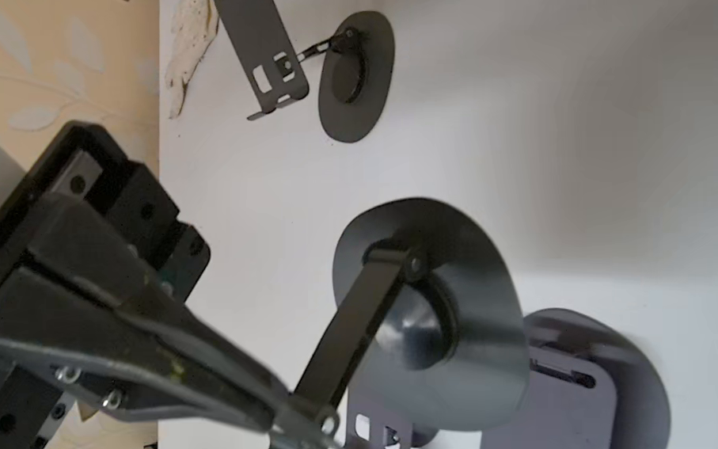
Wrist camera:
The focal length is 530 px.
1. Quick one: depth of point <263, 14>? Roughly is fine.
I'd say 33 centimetres.
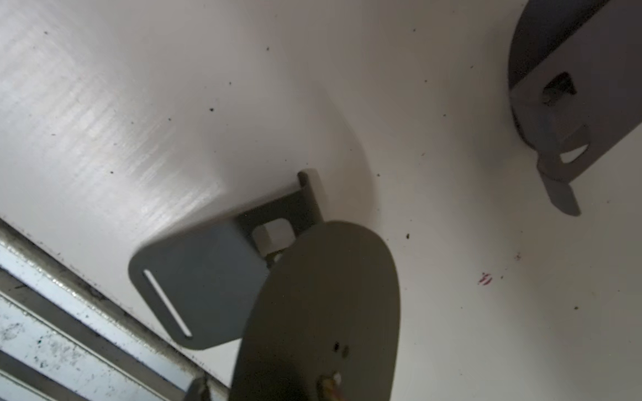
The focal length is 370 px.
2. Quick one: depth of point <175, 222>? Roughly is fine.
I'd say 14 centimetres.
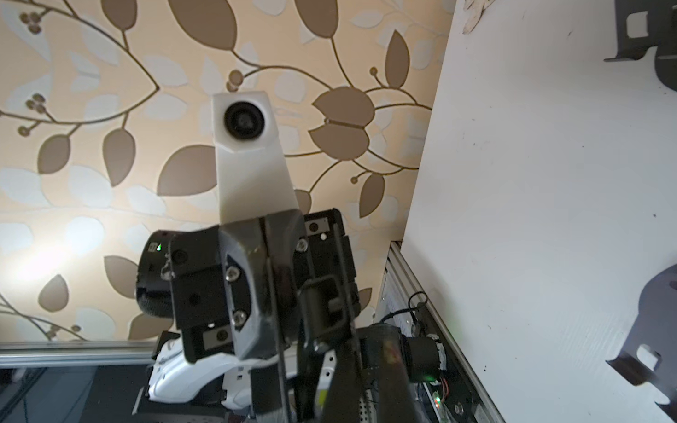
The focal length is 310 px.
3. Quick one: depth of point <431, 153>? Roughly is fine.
I'd say 63 centimetres.
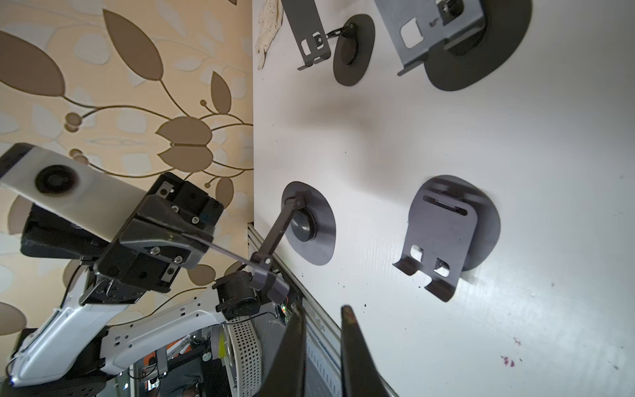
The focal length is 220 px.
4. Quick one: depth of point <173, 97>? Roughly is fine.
I'd say 62 centimetres.
